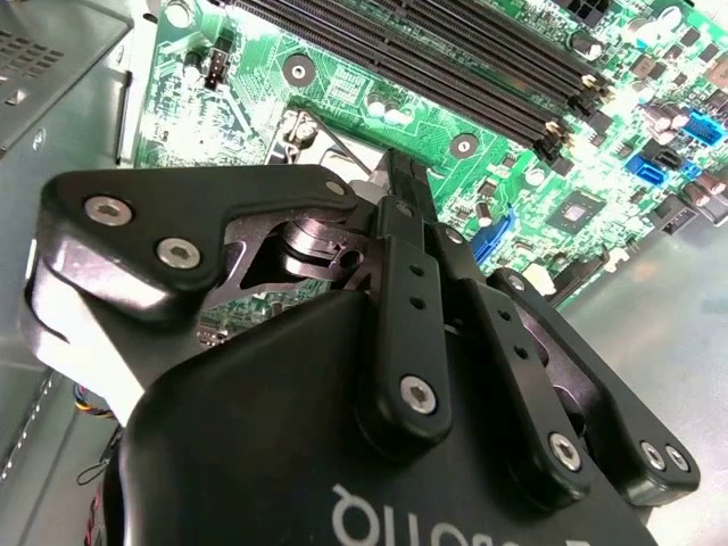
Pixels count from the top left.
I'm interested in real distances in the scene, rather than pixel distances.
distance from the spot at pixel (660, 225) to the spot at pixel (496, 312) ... 169mm.
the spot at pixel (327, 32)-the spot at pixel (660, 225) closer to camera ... The spot at pixel (327, 32).
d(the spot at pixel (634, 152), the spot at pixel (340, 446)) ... 203mm.
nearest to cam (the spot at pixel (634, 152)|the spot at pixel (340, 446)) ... The spot at pixel (340, 446).
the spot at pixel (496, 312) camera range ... 104mm.
